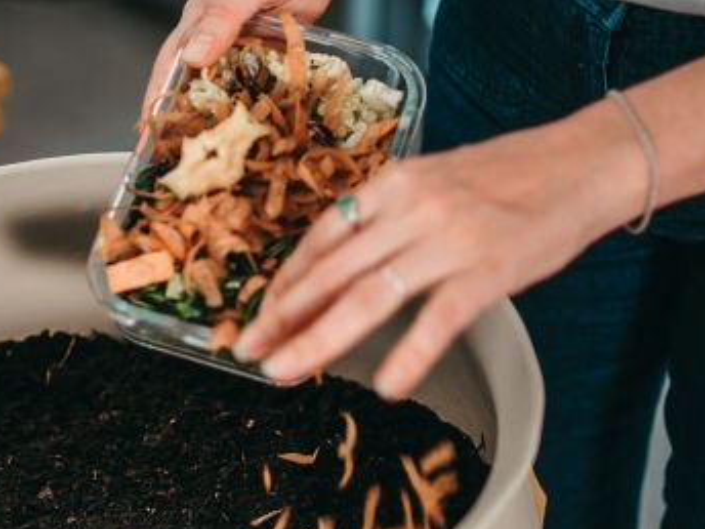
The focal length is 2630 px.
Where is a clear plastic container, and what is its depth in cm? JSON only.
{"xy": [144, 158], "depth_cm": 126.6}
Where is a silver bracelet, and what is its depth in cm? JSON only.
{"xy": [646, 156], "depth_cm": 114.1}
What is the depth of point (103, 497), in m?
1.296
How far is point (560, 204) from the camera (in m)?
1.130
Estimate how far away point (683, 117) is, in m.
1.145
